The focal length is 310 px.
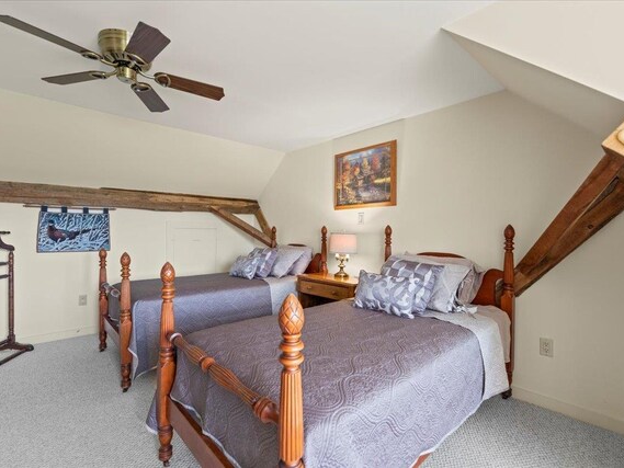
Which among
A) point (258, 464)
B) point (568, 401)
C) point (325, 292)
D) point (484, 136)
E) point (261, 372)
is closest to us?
point (258, 464)

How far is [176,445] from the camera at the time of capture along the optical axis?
1.82 m

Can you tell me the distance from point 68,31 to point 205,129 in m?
1.71

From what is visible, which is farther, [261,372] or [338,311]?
[338,311]

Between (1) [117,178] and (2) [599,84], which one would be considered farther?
(1) [117,178]

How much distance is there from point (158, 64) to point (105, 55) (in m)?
0.42

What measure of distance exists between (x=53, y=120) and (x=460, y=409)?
3.80 meters

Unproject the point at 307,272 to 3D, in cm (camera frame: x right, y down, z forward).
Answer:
(-6, 49, 400)

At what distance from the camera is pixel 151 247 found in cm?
421

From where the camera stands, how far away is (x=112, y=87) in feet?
7.87

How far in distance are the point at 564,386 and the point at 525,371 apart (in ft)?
0.73

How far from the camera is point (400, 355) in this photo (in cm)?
145

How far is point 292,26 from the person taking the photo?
1667mm

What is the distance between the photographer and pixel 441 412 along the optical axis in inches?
56.8

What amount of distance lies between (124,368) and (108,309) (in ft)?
3.27

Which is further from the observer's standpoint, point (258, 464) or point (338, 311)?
point (338, 311)

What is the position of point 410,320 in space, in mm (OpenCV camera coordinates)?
(627, 549, 1991)

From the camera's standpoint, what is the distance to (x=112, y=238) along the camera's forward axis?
3.90m

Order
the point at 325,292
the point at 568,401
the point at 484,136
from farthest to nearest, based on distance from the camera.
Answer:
the point at 325,292, the point at 484,136, the point at 568,401

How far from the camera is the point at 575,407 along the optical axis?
208 cm

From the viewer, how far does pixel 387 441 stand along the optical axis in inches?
45.8

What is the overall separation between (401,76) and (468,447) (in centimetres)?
238

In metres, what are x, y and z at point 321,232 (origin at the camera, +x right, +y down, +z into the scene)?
(0.12, -0.01, 3.83)
